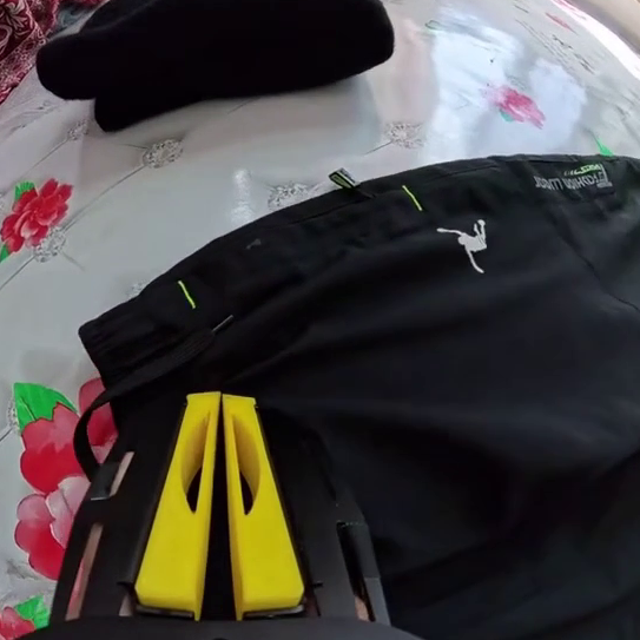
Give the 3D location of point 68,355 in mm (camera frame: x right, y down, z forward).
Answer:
(-151, 15, 162)

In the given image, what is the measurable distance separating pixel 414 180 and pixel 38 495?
1.042 ft

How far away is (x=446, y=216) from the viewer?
8.29 inches

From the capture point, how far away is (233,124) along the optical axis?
0.232m

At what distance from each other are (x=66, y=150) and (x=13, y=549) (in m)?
0.333

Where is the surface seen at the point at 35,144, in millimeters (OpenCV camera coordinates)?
(-257, -197, 229)

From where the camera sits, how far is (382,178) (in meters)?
0.217

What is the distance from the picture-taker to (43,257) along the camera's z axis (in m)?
0.185

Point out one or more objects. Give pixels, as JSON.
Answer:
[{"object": "black shorts", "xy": [482, 375]}]

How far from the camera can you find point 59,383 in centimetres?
15.5

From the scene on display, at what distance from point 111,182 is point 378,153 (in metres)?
0.193

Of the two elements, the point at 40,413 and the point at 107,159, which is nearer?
the point at 40,413

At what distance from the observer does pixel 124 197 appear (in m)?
0.204

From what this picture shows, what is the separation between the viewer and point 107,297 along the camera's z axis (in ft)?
0.580

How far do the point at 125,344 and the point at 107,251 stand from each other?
0.077 m

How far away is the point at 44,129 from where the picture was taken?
9.31 inches

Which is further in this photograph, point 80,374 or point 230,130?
point 230,130
